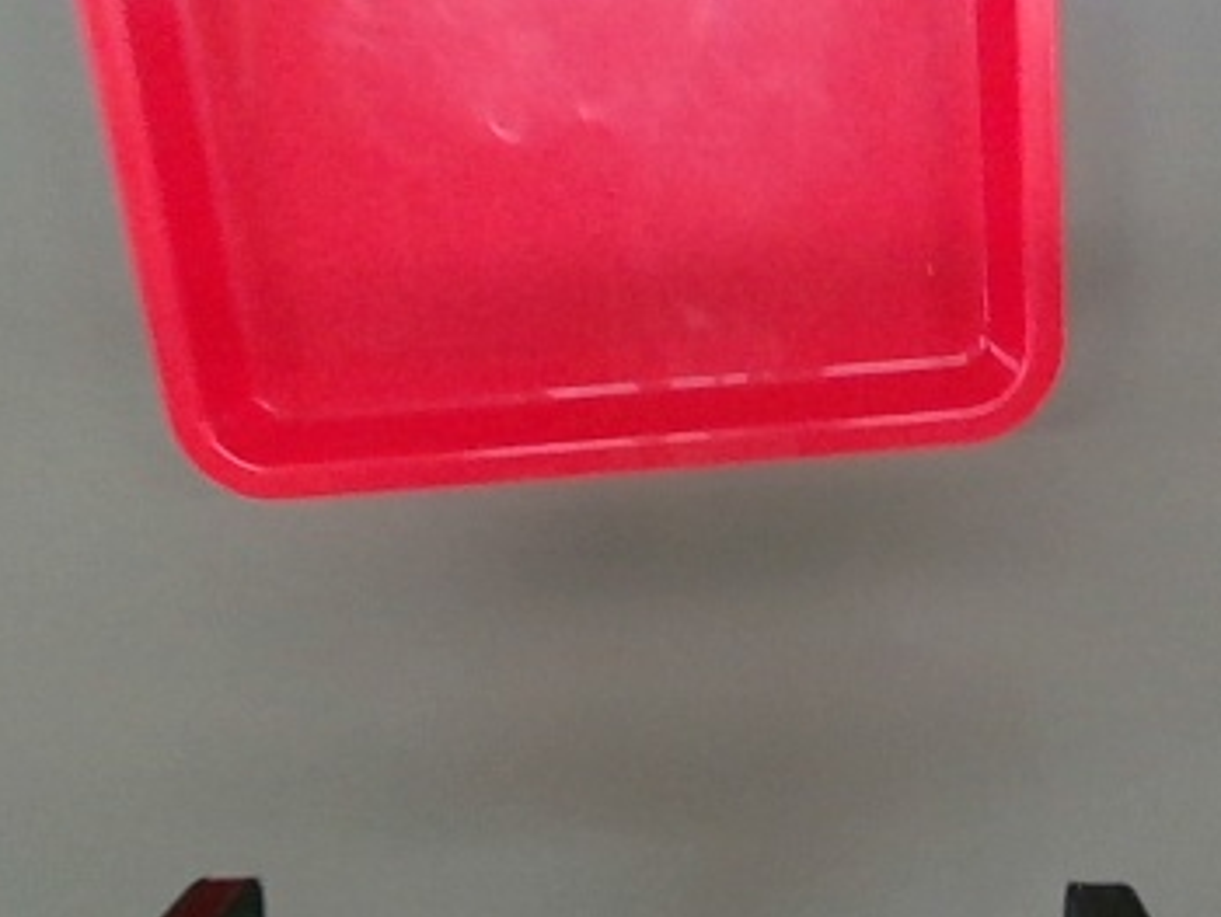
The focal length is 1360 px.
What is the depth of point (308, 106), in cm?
49.8
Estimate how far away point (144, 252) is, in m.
0.481
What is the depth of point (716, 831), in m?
0.603
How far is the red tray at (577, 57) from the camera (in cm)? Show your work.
True size ≈ 33.3 cm
Opposite edges: (105, 123), (1055, 46)
Apparent size = √((1055 - 105)² + (123 - 46)²) = 953 px
Depth = focal length × true size / apparent size = 1360 × 33.3 / 953 = 47.5 cm
